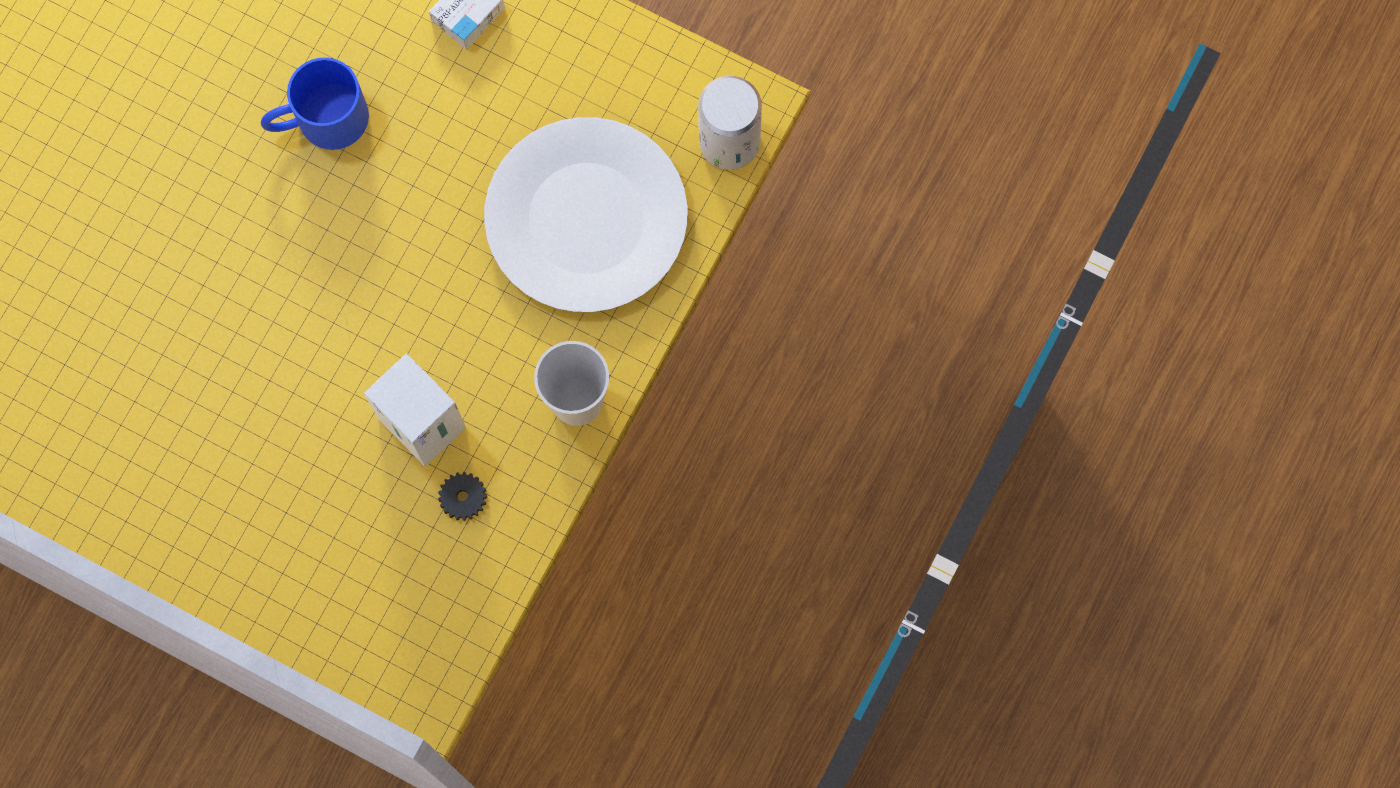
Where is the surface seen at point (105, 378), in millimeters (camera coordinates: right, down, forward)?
(-630, -16, 2822)

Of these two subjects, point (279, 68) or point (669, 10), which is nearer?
point (279, 68)

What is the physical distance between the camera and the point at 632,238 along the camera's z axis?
2.848m

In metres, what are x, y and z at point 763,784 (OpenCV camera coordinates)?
(0.082, 0.507, 3.453)

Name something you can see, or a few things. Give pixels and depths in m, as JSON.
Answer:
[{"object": "cup", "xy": [572, 381], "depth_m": 2.813}, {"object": "mug", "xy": [323, 105], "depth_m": 2.885}]

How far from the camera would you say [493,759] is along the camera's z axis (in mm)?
3463

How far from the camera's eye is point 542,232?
2.851 metres

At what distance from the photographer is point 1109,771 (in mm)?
3454

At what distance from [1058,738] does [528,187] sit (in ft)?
3.652

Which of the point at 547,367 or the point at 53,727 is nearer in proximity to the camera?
the point at 547,367

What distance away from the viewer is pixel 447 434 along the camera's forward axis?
276.5cm

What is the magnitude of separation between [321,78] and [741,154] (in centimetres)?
46.2

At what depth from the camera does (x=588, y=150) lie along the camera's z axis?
286.6cm

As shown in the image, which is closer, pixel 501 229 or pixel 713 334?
pixel 501 229

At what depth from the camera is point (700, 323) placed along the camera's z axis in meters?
3.595

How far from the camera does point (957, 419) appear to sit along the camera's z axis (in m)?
3.562

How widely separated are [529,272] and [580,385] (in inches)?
5.26

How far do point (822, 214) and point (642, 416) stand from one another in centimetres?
37.3
